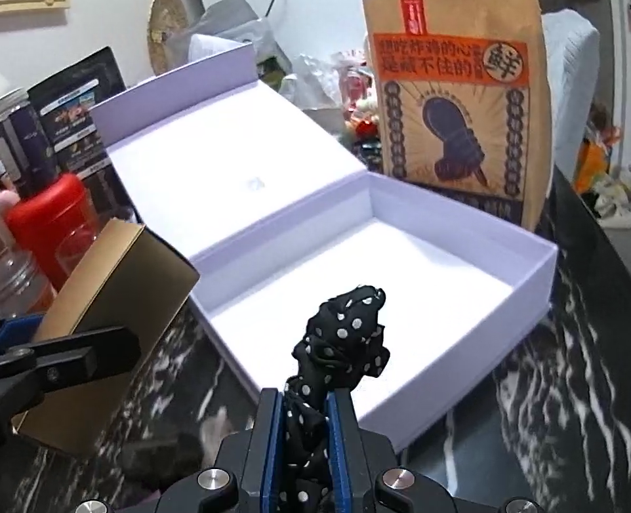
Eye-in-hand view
measured depth of the spot at (258, 260) (cm):
38.1
depth of the spot at (223, 190) (cm):
39.1
the spot at (612, 222) camera distance (cm):
144.3
depth excess of the spot at (176, 164) over the spot at (357, 487) (cm):
34.1
measured distance the spot at (176, 164) to the spot at (58, 95) (cm):
20.6
depth difference (the spot at (58, 95) farther than the spot at (513, 177)) (cm):
9.2
distance the spot at (612, 222) to the spot at (513, 177) (cm):
161.4
